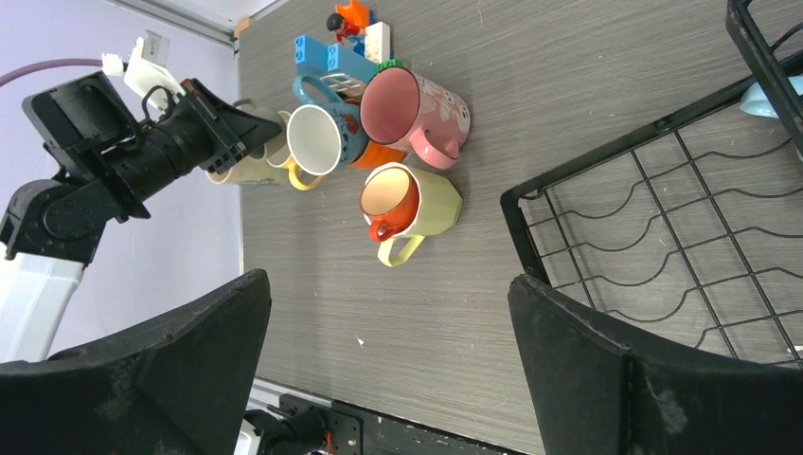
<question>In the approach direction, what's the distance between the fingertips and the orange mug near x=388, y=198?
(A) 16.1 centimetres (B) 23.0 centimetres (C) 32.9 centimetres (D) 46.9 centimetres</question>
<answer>B</answer>
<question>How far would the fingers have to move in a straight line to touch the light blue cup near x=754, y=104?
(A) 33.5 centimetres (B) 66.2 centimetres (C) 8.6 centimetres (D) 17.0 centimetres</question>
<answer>A</answer>
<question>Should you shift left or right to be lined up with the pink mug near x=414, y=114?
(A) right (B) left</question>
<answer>A</answer>
